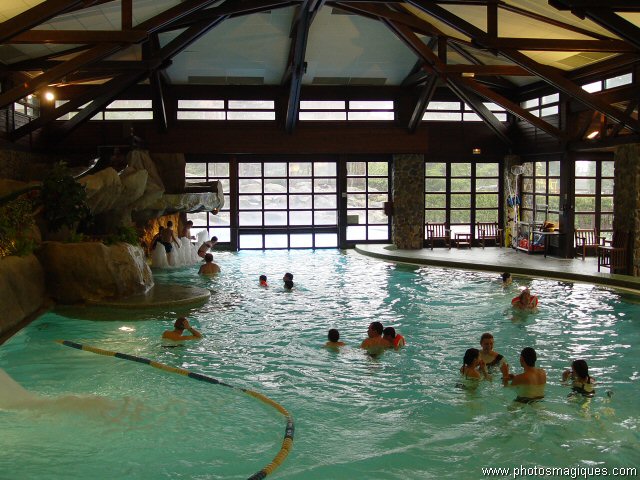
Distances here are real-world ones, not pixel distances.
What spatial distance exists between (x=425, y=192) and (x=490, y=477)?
58.8 ft

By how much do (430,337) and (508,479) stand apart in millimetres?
5059

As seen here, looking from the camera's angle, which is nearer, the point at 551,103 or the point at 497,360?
the point at 497,360

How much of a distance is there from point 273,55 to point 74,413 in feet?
48.8

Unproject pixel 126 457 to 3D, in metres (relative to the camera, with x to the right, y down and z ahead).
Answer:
(-1.81, 2.03, 6.39)

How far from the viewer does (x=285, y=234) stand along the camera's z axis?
920 inches

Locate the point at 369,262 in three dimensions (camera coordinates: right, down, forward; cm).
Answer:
(145, 66, 1997)

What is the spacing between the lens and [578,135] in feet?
61.3

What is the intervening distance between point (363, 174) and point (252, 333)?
1291 cm

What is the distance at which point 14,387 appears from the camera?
8.09m

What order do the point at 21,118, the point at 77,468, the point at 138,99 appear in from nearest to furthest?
the point at 77,468 < the point at 21,118 < the point at 138,99

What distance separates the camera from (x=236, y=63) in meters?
20.7

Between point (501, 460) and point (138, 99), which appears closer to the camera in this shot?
point (501, 460)

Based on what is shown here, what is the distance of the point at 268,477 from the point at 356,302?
26.2 ft

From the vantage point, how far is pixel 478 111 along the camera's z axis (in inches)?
831

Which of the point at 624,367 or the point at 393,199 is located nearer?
the point at 624,367

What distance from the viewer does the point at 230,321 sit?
1202 cm

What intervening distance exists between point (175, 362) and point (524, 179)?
53.7ft

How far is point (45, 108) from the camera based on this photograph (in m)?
20.2

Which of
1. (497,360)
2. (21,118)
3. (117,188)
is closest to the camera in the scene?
(497,360)

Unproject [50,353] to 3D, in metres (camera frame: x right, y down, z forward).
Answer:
(-3.86, 1.63, 9.80)

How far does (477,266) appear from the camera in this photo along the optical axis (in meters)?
18.1

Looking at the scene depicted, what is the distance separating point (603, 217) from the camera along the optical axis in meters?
20.1
